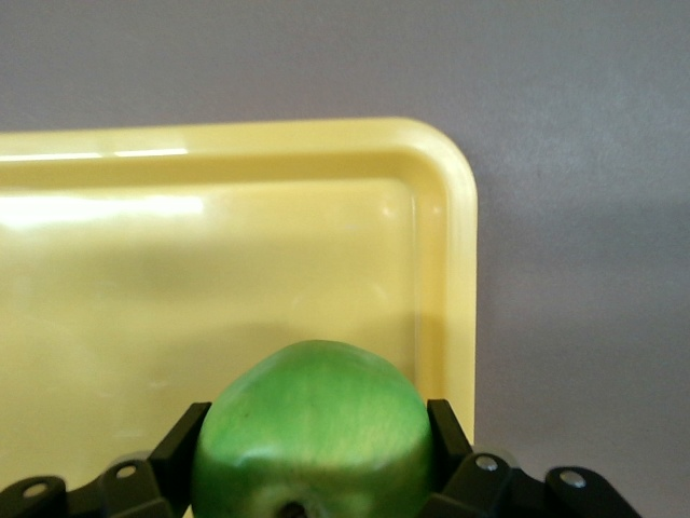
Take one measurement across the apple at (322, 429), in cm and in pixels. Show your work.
Real size ≈ 7.1 cm
Opposite edges: (201, 429), (430, 429)
Apparent size = 430 - 201 = 229 px
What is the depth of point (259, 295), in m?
0.219
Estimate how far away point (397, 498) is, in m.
0.115
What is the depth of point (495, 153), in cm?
20.7
